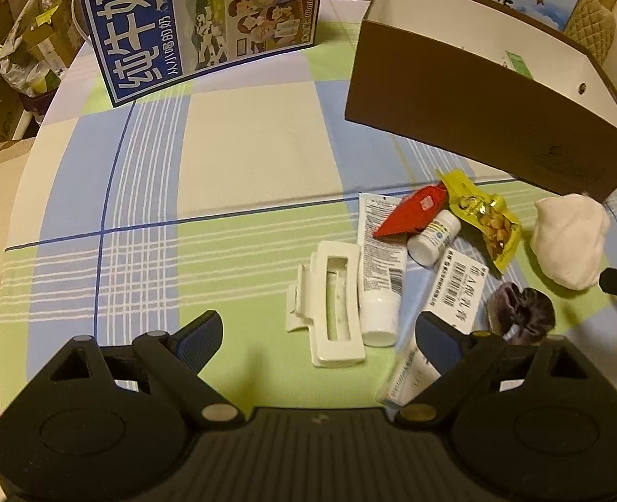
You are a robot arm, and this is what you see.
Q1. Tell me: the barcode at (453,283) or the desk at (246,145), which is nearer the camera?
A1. the barcode

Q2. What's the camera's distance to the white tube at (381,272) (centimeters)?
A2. 24.2cm

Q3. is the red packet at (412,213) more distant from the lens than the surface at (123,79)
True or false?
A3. false

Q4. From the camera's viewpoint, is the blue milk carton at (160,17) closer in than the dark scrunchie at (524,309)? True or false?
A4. false

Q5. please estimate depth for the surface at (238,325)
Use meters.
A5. 0.235m

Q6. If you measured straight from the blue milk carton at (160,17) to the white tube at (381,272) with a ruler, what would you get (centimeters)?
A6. 33.2cm

